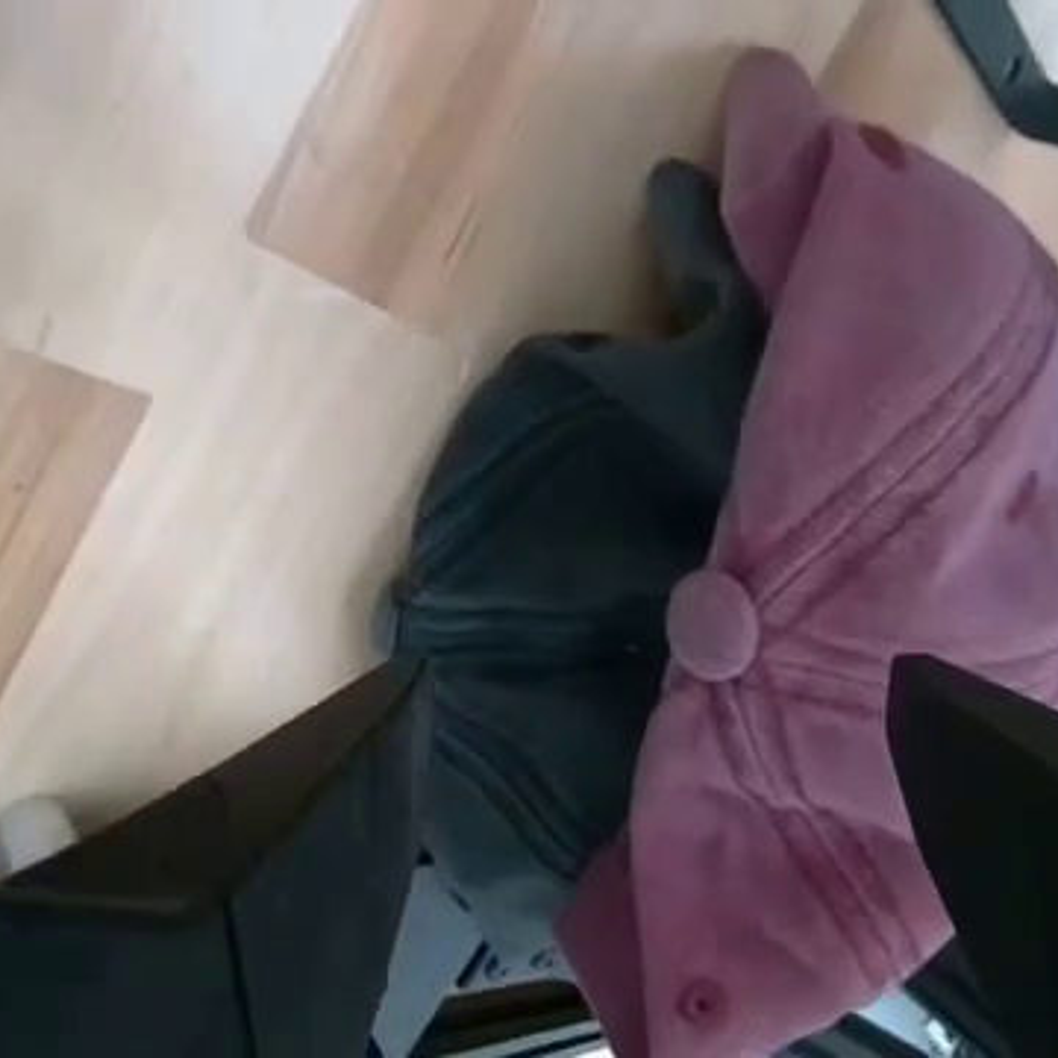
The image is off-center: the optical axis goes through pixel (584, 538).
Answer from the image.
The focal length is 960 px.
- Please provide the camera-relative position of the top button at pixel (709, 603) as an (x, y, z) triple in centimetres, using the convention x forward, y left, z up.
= (14.5, -1.9, -1.0)
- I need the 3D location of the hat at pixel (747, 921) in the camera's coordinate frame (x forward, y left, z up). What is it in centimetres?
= (16.8, -2.9, -6.8)
